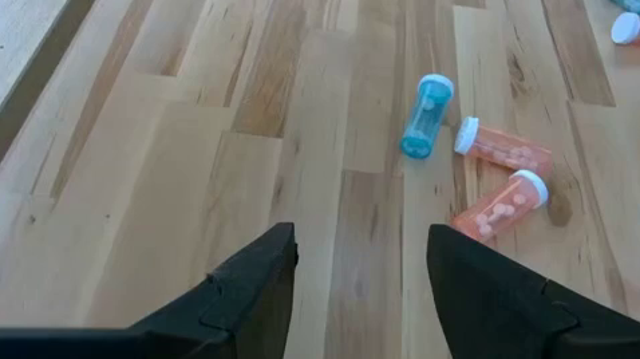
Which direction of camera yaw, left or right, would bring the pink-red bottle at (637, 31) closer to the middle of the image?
right

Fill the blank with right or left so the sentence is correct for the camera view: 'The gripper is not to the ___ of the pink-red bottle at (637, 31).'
right

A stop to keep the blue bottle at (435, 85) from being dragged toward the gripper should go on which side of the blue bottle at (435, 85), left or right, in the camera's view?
left

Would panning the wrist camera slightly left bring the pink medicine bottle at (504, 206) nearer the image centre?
no

